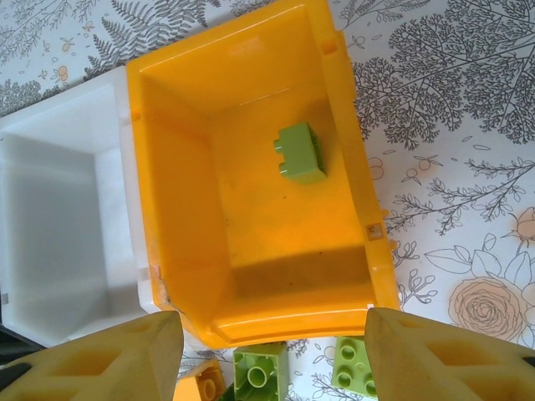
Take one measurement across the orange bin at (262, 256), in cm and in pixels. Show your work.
True span ~ 18.0 cm
Edges: (235, 19), (281, 339)
Span in pixels = sqrt((281 - 235)**2 + (339 - 19)**2) = 323 px
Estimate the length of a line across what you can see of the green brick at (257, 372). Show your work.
True span ~ 3.6 cm
Edges: (234, 372), (288, 372)
Span in pixels = 288 - 234 = 54 px
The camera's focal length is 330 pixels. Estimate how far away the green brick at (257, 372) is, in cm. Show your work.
Distance = focal length * true span / span in pixels = 330 * 3.6 / 54 = 22.0 cm
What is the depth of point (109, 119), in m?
0.234
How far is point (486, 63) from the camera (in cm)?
19.8
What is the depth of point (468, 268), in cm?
19.3
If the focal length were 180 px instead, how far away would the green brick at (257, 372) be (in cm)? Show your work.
Distance = focal length * true span / span in pixels = 180 * 3.6 / 54 = 12.0 cm
